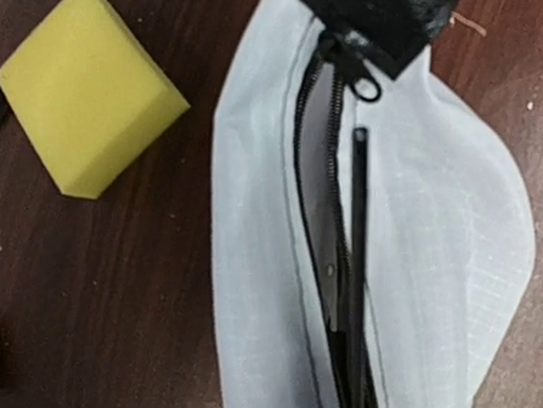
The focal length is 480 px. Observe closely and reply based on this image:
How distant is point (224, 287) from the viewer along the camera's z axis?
125 mm

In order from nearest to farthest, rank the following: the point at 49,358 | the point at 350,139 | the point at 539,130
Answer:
1. the point at 350,139
2. the point at 539,130
3. the point at 49,358

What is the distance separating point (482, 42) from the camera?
204 mm

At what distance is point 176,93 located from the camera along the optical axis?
0.726ft

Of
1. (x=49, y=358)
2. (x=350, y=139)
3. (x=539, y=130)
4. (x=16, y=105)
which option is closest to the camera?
(x=350, y=139)

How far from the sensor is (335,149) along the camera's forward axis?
111mm

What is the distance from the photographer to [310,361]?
0.382 feet

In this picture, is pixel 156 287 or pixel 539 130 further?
pixel 156 287

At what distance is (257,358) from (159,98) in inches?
5.11

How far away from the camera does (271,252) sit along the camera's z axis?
120 mm

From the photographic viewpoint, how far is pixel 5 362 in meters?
0.251

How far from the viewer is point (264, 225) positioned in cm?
12.0

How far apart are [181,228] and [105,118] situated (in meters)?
0.063

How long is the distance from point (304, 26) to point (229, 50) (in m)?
0.134

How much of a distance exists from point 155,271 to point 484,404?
169 mm

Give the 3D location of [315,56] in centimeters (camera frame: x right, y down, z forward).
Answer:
(0.9, -3.3, 10.4)

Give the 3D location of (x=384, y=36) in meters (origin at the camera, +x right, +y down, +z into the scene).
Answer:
(0.022, -0.034, 0.090)

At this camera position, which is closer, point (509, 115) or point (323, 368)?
point (323, 368)

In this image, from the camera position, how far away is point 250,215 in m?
0.121

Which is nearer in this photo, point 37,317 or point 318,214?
point 318,214

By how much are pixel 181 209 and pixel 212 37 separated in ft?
0.284

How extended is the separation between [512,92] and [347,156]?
133 millimetres

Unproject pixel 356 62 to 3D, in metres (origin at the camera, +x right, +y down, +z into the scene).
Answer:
(0.018, -0.030, 0.098)
